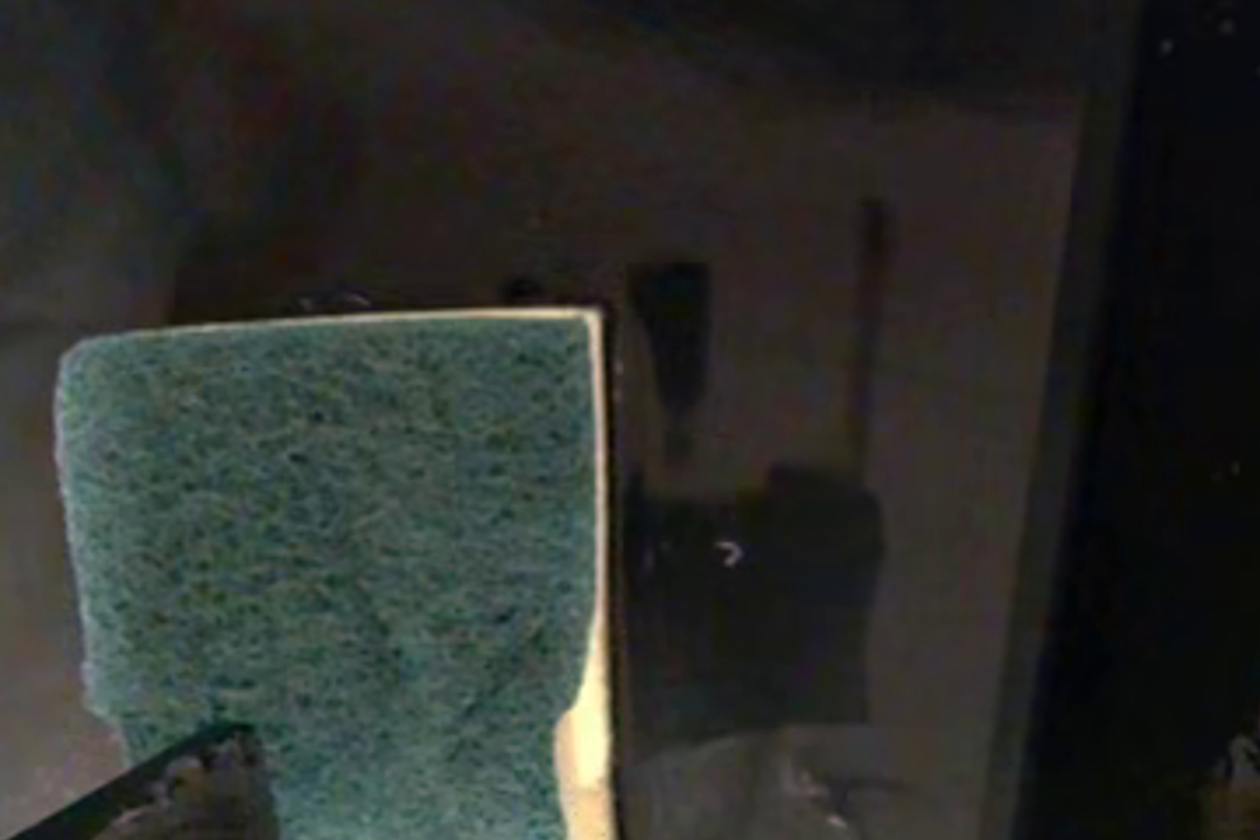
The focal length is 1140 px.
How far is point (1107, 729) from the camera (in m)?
0.16
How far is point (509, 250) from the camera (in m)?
0.15
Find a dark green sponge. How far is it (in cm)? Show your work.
Location: (327, 474)
Opposite edges: (88, 674), (581, 662)
Size in the image = sqrt((581 - 88)**2 + (674 - 662)**2) = 493 px
Real size ~ 4.8 cm
Distance = focal length * real size / size in the image = 1140 * 4.8 / 493 = 11.1 cm
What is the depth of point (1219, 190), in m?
0.15
